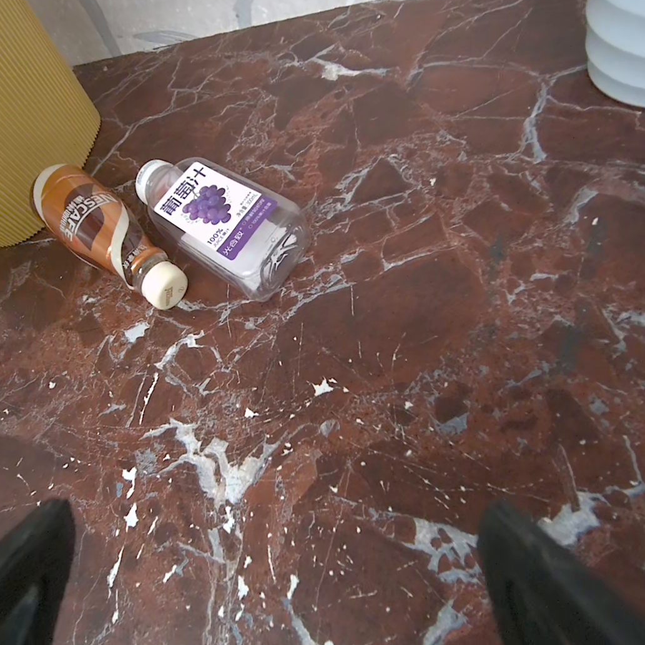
(1) Would a rightward sideways sweep of the gripper, in the camera's view, be the direction that could clip the cream cap located at [163, 286]?
Solution: No
(2) Dragging the cream cap located at [163, 286] to the left in the image: toward the centre or away from the centre?
Solution: Away from the centre
